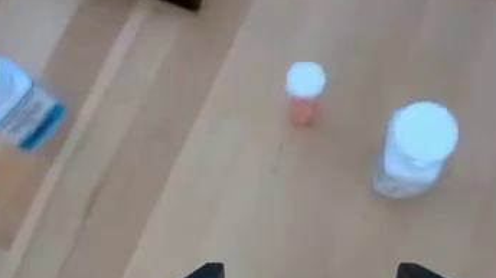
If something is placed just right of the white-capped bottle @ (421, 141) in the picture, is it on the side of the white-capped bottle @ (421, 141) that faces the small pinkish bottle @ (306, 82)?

No.

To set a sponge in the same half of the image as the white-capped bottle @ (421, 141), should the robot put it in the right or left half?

Right.

